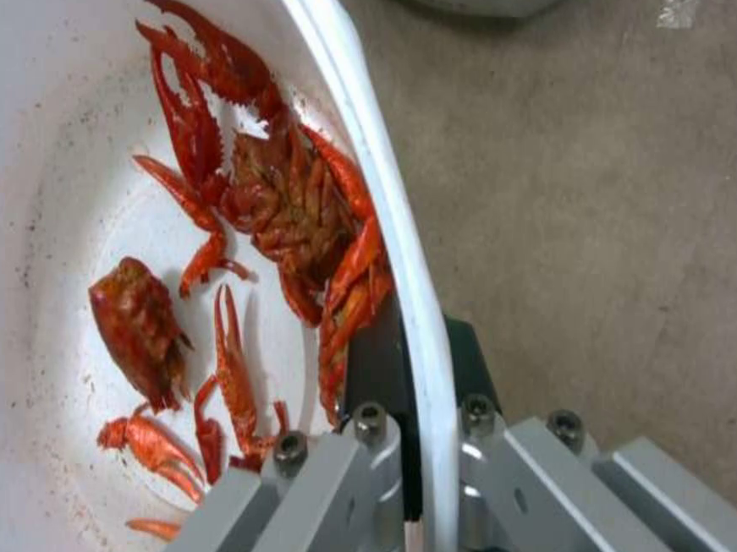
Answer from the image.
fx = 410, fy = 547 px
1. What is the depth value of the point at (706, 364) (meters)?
About 0.629 m.
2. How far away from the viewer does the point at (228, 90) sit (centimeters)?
I'd estimate 16.7 cm.
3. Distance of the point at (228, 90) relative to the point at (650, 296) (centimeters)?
Straight line: 70.0 cm.
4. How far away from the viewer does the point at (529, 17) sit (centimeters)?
Around 67.4 cm.
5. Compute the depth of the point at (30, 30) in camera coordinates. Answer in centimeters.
Roughly 16.2 cm.
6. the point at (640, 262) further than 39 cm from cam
yes
